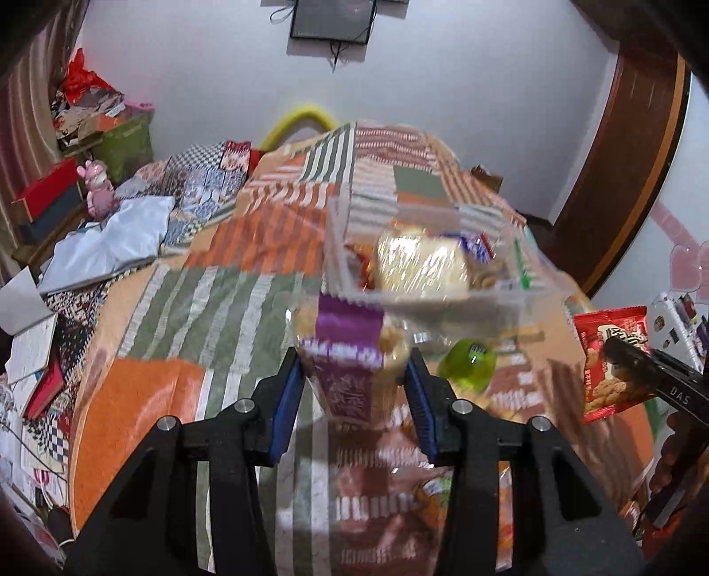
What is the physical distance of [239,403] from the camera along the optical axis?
0.238ft

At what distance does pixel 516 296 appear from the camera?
21.1cm

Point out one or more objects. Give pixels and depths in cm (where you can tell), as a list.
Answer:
- green jelly cup (472, 363): 19.7 cm
- pale wrapped block (421, 262): 21.8 cm
- clear plastic bin (443, 301)
- pink toy (97, 181)

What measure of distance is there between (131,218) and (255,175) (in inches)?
15.45

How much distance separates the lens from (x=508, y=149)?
5.000 ft

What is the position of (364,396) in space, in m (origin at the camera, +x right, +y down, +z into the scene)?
(0.003, 0.045, 0.106)

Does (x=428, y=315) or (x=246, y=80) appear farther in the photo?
(x=246, y=80)

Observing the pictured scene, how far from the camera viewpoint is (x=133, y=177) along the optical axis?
2.410 feet

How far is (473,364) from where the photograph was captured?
0.196 m

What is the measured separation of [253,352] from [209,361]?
0.129ft

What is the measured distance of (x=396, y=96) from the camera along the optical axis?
1268 mm

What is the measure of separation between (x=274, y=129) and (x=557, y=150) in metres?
2.061

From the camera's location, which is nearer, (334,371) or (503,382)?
(334,371)

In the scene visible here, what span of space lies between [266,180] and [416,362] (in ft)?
1.695

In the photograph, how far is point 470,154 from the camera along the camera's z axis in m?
1.561

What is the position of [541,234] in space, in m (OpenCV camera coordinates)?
(1.616, -0.453, 1.943)

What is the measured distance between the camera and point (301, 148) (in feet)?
2.484

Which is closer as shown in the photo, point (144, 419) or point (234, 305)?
point (144, 419)
